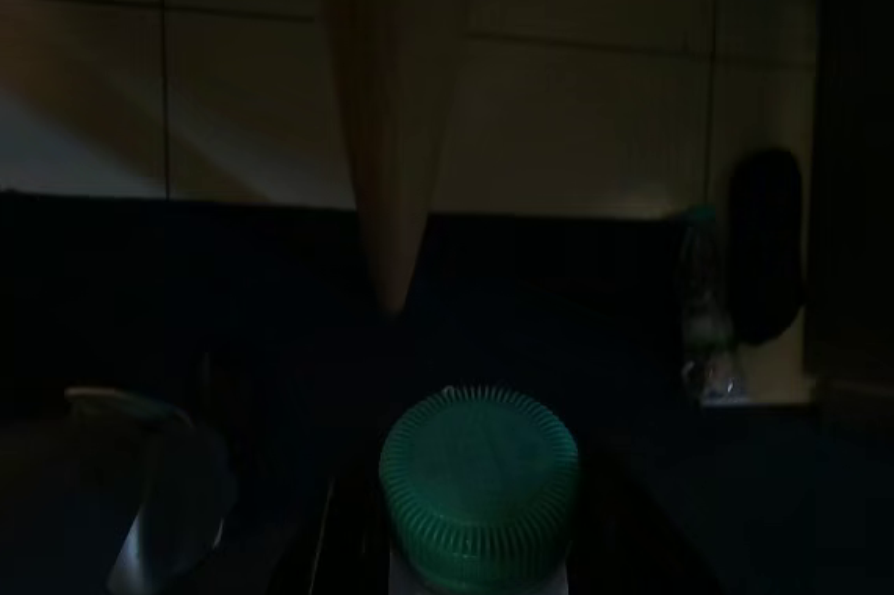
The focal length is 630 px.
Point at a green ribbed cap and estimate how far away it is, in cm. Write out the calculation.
Location: (479, 462)
Endpoints: (455, 593), (496, 389)
Apparent size = √((496 − 455)² + (593 − 389)²) = 208 px
Actual size ≈ 2.9 cm
Depth = focal length × actual size ÷ apparent size = 630 × 2.9 ÷ 208 = 8.8 cm
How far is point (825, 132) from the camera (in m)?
0.61
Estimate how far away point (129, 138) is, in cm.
57.3
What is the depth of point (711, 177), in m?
0.63
